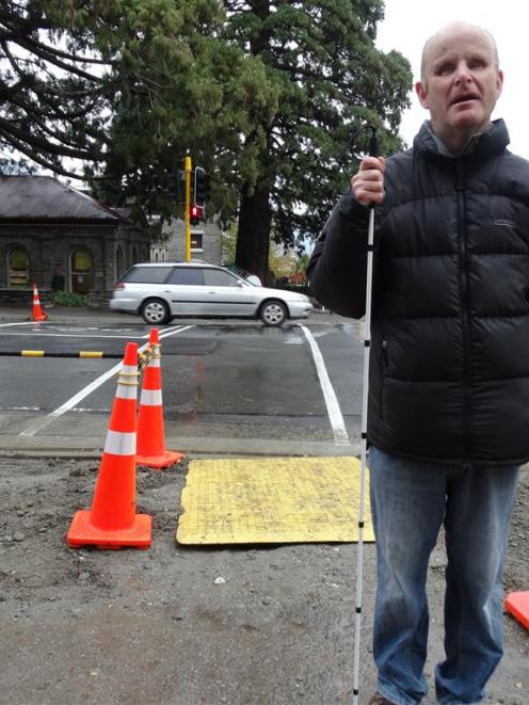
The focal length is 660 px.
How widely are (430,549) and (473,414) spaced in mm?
519

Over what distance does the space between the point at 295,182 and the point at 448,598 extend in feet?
74.5

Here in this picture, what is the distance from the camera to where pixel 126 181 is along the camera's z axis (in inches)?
890

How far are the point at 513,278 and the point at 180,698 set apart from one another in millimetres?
1809

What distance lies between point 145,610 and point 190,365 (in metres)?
7.14

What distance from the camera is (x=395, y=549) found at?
2148 mm

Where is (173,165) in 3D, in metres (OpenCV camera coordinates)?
(-2.90, -5.94, 21.02)

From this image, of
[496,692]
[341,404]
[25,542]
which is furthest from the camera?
[341,404]

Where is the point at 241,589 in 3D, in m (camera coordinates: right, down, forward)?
(-0.11, 1.12, 3.11)

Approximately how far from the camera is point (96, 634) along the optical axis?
2719mm

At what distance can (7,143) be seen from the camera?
22719 millimetres

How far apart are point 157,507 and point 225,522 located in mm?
507

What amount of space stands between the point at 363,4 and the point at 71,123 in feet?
40.5

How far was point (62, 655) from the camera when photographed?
2566 mm

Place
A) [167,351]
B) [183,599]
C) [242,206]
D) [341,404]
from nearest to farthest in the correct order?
[183,599]
[341,404]
[167,351]
[242,206]

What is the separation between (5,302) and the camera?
25484mm

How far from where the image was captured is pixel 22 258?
90.2 ft

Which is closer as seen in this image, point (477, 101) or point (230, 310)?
point (477, 101)

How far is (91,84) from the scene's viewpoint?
20906 millimetres

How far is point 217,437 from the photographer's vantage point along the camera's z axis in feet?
19.8

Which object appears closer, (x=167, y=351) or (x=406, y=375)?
(x=406, y=375)

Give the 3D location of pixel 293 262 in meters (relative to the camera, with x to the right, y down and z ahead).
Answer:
(2.60, -7.95, 58.66)

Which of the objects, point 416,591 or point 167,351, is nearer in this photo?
point 416,591
